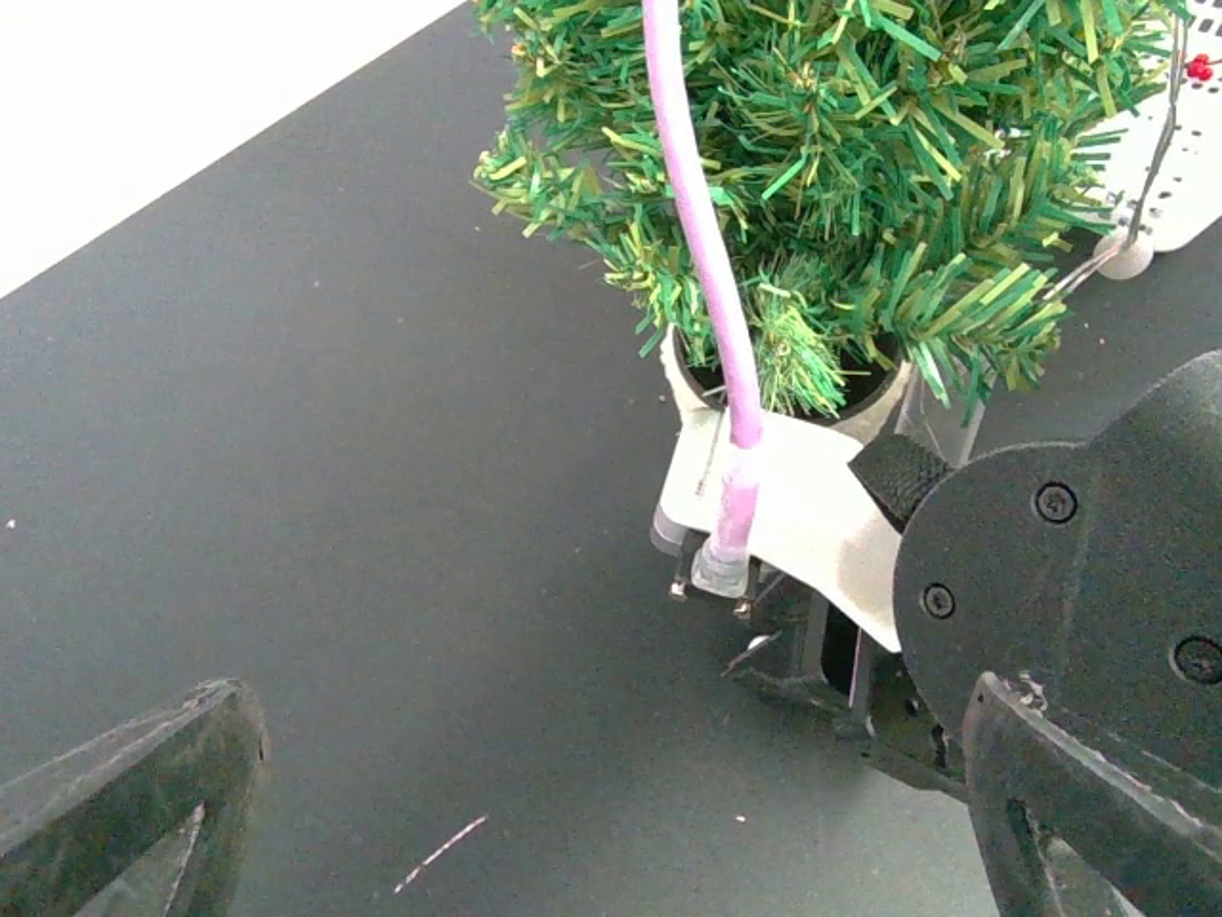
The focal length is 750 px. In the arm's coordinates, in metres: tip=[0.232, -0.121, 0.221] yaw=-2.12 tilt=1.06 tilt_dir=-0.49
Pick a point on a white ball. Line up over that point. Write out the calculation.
White ball: pixel (1135, 258)
Spot straight below the gripper: (684, 895)
Offset right in the picture ≈ 0.255 m
Offset up in the picture ≈ 0.294 m
Picture right, in the arm's axes = (cos(yaw), sin(yaw)) = (cos(-2.12), sin(-2.12)) = (-0.522, -0.853)
Picture up, in the arm's axes = (-sin(yaw), cos(yaw)) = (0.853, -0.522)
Move = offset right × picture right + offset up × picture up = 0.255 × (-0.522, -0.853) + 0.294 × (0.853, -0.522) = (0.118, -0.371) m
New position = tip + move = (0.232, -0.121) + (0.118, -0.371) = (0.350, -0.492) m
Length of the move = √(0.118² + (-0.371)²) = 0.389 m
Lined up before the move (within 0.02 m)? 0.389 ≥ 0.02, so no
